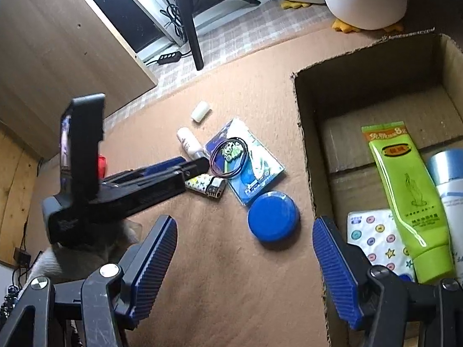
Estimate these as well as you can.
which direction in depth does the white bottle at (452, 171) travel to get to the blue cap at (273, 214): farther from the camera or closer to it?
a. closer
b. farther
Answer: b
Using the green hand cream tube at (417, 209) as the baseline, is the blue cap at (273, 214) farther from the camera or closer to it?
a. farther
b. closer
Answer: a
Relative to the white bottle at (452, 171), tell me if the blue cap at (273, 214) is right or left in the image.
a. right
b. left
Answer: b
width of the blue cap at (273, 214) more than 2 cm?
a. Yes
b. No
Answer: a
The green hand cream tube at (417, 209) stays where it is. Does the blue cap at (273, 214) need to be moved left or right to reach it?
a. right
b. left
Answer: a
